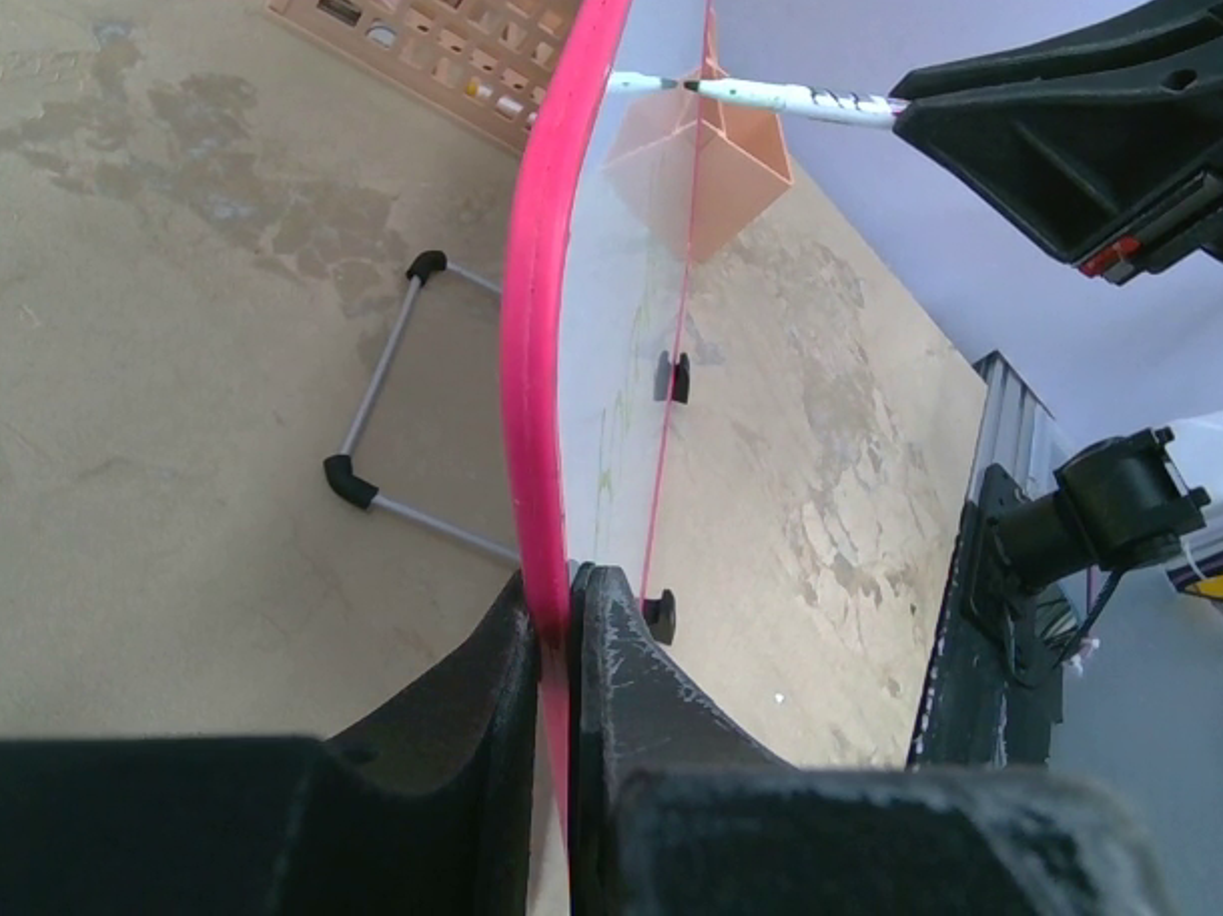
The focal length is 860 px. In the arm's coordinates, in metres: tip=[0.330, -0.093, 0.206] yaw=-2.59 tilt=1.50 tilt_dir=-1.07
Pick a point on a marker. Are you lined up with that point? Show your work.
Marker: pixel (810, 103)
Going straight down, the gripper lands at: (242, 822)
Gap right in the picture ≈ 0.076 m
Gap up in the picture ≈ 0.198 m
Picture right, in the arm's axes = (cos(yaw), sin(yaw)) = (cos(-2.59), sin(-2.59)) = (-0.852, -0.524)
Picture up, in the arm's axes = (-sin(yaw), cos(yaw)) = (0.524, -0.852)
Move = gap right × picture right + gap up × picture up = 0.076 × (-0.852, -0.524) + 0.198 × (0.524, -0.852) = (0.039, -0.209) m
Goal = tip + move = (0.330, -0.093) + (0.039, -0.209) = (0.369, -0.302) m
Distance to move = √(0.039² + (-0.209)²) = 0.213 m
Lined up (within 0.02 m)? 0.213 ≥ 0.02, so no
